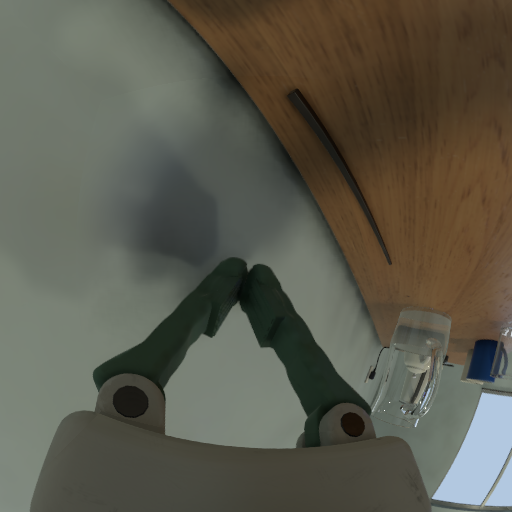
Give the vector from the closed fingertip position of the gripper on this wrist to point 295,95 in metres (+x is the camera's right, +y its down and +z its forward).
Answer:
(0.031, -0.111, -0.021)

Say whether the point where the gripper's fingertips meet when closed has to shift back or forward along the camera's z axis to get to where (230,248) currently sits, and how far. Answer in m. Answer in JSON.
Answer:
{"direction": "forward", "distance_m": 0.027}

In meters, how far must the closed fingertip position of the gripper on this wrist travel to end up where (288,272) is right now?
0.096

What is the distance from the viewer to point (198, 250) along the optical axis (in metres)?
0.141

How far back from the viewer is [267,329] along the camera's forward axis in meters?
0.100

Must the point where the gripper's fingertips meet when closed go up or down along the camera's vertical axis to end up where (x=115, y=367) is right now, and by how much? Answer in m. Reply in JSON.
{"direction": "down", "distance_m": 0.017}

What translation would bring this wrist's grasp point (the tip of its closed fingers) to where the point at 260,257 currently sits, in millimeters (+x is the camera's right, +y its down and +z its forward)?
(11, -13, 53)

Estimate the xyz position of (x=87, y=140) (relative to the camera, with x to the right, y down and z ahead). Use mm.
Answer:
(-81, -56, 80)

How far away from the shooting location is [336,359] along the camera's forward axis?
0.403 m

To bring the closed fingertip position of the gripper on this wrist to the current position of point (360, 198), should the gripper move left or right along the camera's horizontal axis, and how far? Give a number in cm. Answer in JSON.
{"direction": "right", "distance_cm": 9.5}

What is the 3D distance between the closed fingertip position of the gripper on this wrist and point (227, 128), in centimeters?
10.5

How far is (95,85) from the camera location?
7.3 centimetres

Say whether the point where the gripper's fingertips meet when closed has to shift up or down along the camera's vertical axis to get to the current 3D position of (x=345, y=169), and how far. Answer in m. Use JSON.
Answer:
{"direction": "up", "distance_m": 0.079}

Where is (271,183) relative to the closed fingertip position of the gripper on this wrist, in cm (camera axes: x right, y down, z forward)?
(2.0, -7.5, 5.1)

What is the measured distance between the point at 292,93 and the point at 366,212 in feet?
0.403

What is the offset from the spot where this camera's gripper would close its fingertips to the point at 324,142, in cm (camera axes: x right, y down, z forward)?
(5.4, -9.3, 0.5)

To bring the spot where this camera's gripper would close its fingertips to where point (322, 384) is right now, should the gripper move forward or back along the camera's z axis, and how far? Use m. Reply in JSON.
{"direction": "back", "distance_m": 0.064}

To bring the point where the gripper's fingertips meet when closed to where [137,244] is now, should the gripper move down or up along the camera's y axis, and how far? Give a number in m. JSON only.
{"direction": "up", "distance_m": 0.021}
